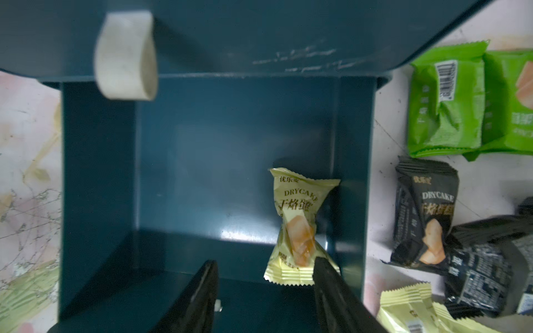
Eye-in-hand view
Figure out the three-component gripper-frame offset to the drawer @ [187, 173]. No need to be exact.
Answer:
left: 0.07 m; up: 0.00 m; forward: 0.09 m
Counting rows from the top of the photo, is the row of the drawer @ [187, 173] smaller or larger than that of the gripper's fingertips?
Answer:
smaller
